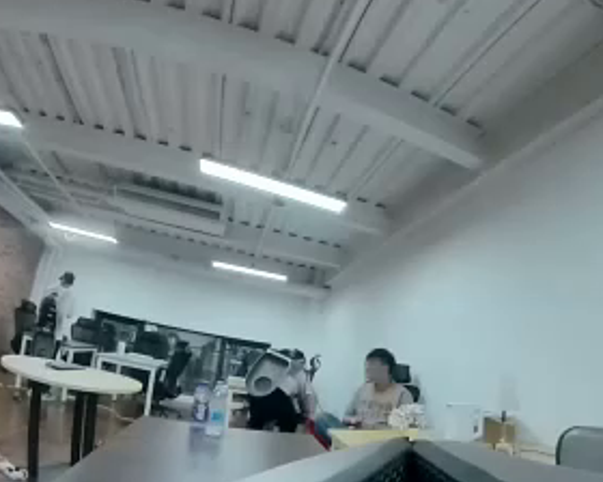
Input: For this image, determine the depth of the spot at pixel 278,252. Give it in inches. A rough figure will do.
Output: 217 in
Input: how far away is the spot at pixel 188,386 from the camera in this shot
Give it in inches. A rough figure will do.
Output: 221 in
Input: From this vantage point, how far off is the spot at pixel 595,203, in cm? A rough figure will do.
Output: 132 cm
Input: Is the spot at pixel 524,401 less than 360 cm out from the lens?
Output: yes
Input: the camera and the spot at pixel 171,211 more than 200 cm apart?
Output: yes
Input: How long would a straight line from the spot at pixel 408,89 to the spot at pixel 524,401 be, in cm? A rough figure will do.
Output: 236 cm
